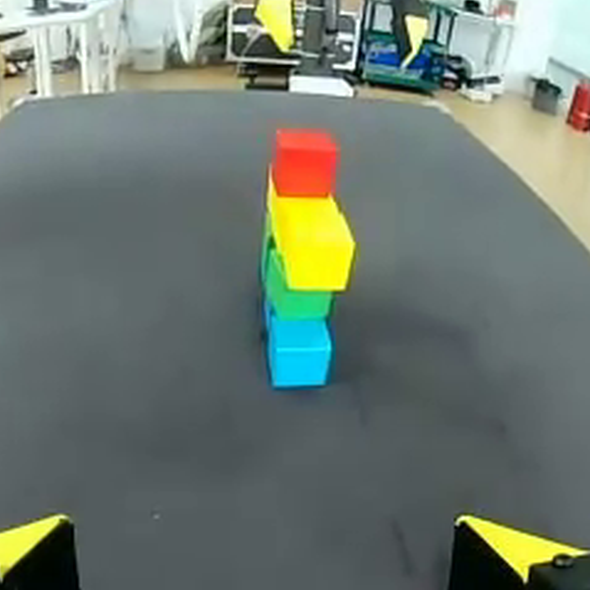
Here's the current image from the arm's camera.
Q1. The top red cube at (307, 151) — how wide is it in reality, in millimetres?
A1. 35mm

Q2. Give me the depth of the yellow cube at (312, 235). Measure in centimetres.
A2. 25.2cm

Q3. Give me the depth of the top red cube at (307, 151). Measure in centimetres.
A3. 26.5cm

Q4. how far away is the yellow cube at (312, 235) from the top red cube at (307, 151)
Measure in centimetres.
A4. 5.1cm

